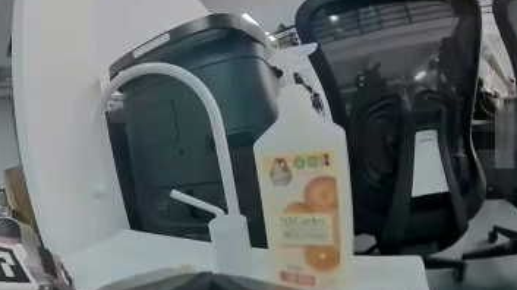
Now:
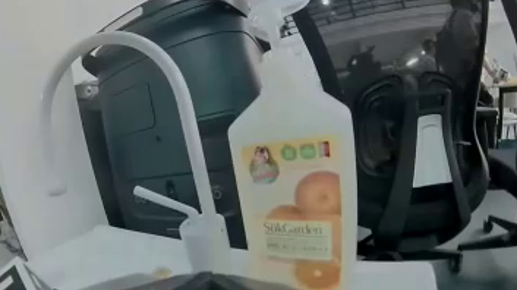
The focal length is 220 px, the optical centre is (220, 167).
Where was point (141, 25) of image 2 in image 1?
[168, 50]
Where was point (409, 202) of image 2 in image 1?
[409, 211]
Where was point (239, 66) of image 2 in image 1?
[254, 87]
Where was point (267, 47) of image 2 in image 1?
[280, 74]
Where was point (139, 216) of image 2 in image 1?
[158, 222]
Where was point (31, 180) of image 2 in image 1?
[62, 186]
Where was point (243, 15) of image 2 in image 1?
[258, 42]
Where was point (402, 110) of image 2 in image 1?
[400, 126]
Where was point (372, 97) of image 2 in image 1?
[374, 114]
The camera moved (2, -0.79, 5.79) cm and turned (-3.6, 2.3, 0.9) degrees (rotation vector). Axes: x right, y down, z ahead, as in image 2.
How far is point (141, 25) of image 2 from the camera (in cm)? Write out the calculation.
Same point in image 1: (168, 50)
Lens distortion: too large to triangulate
Depth: about 45.5 cm
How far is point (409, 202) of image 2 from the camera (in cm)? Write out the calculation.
Same point in image 1: (409, 211)
Lens distortion: too large to triangulate
Depth: about 41.2 cm
